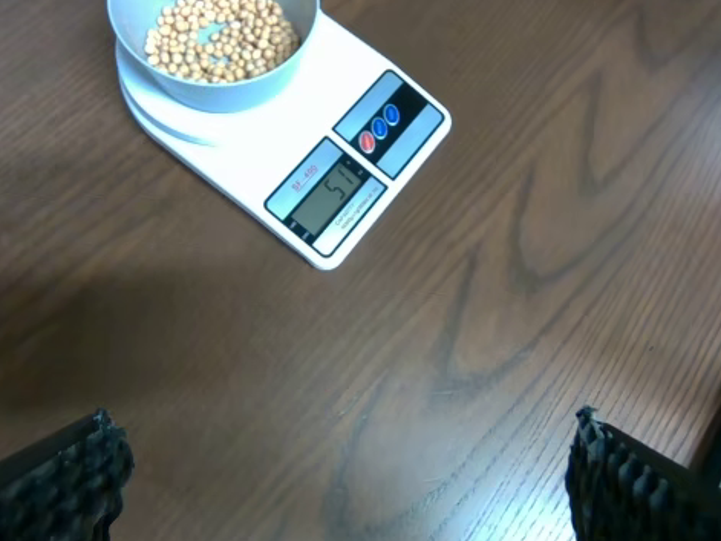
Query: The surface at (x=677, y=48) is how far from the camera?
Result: ~43.6 centimetres.
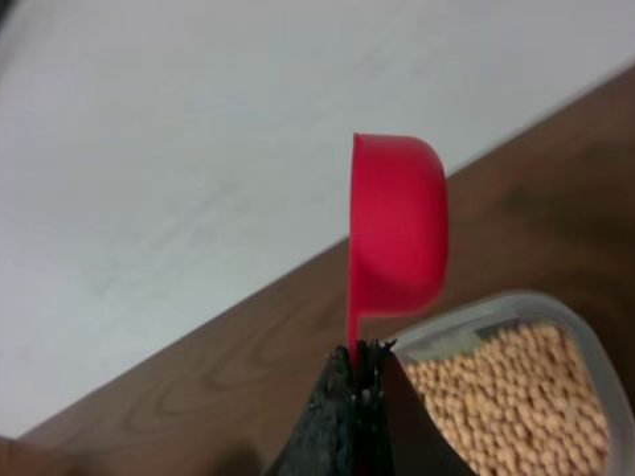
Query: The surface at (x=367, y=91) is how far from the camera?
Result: ~40.0 centimetres.
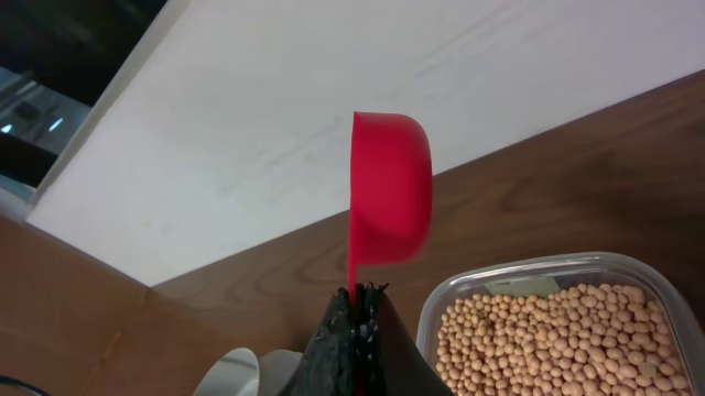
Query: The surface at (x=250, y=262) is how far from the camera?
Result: ~71.9 centimetres.
